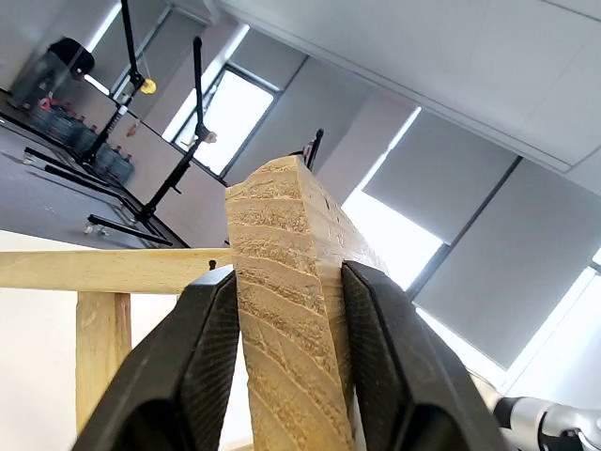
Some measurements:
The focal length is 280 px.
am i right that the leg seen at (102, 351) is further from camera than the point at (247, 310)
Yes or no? yes
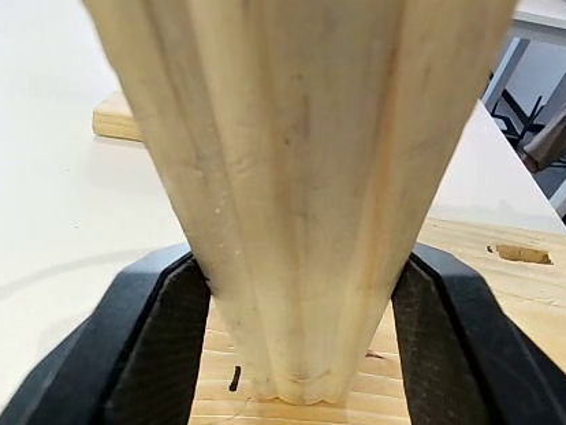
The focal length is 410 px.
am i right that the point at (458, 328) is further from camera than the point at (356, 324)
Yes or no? no
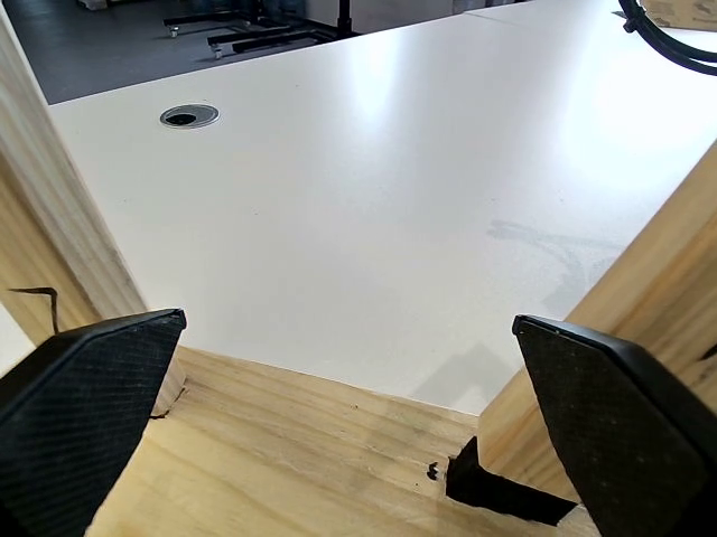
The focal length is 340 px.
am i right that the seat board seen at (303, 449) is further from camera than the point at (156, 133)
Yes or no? no
